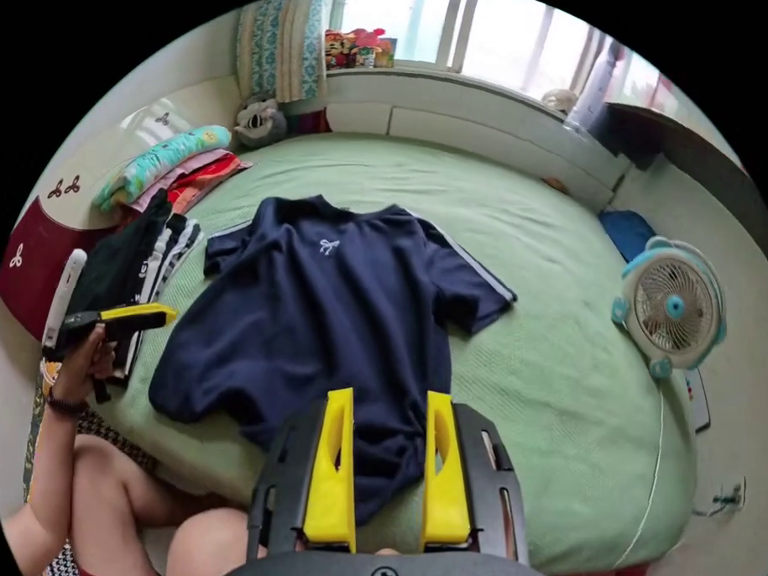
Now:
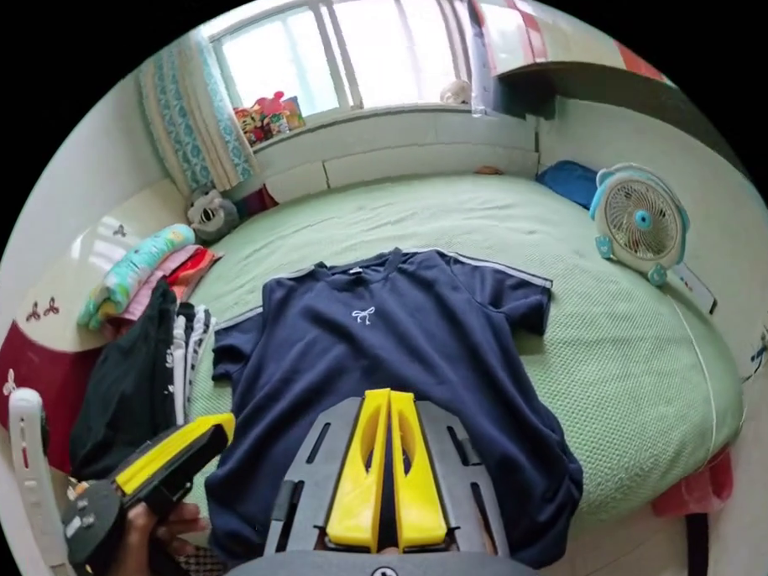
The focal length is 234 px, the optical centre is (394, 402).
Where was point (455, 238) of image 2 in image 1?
[462, 231]
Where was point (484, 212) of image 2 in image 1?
[517, 219]
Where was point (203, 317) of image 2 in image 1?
[190, 232]
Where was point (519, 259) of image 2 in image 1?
[512, 281]
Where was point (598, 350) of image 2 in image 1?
[536, 413]
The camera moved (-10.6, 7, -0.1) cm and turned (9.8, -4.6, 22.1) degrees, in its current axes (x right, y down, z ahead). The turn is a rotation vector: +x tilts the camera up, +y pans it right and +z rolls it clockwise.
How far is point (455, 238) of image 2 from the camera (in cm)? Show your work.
In image 1: (462, 231)
Lens distortion: too large to triangulate
Depth ≈ 50.6 cm
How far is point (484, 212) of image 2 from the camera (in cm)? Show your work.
In image 1: (517, 219)
Lens distortion: too large to triangulate
Depth ≈ 61.3 cm
